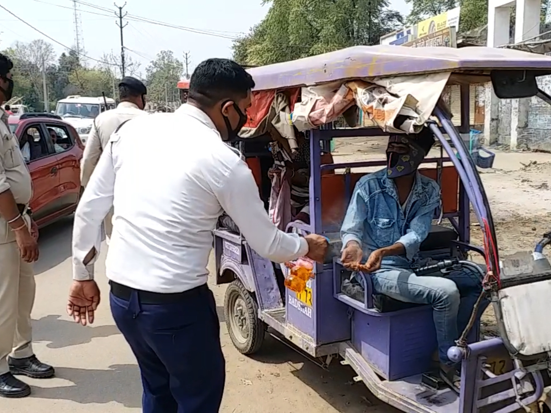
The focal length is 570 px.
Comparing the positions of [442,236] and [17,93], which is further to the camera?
[17,93]

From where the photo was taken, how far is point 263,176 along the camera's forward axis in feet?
17.5

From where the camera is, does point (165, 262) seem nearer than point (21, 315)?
Yes

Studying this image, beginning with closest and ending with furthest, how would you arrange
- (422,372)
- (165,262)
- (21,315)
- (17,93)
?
(165,262) → (422,372) → (21,315) → (17,93)

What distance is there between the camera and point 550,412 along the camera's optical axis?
2713 millimetres

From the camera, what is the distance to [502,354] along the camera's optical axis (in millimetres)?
2601

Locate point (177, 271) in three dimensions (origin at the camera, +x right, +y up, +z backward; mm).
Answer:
(-376, -250, -2169)

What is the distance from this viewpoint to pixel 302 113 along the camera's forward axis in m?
3.26

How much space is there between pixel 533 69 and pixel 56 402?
3421 millimetres

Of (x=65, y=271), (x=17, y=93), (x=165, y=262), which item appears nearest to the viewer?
(x=165, y=262)

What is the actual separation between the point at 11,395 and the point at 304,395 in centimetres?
190

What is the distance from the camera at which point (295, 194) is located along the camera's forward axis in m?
4.55

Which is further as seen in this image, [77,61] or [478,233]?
[77,61]

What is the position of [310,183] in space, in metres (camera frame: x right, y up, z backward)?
(0.22, 0.14, -3.51)

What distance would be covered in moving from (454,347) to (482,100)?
11.4m

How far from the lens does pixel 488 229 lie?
2.40m

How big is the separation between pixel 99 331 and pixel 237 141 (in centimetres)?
206

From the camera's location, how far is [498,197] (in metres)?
9.77

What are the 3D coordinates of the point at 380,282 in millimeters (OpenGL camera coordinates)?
(580, -422, -3158)

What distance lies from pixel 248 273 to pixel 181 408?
1.89m

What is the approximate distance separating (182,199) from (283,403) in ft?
6.95

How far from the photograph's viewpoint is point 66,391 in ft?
12.4

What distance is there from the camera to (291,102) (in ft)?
12.1
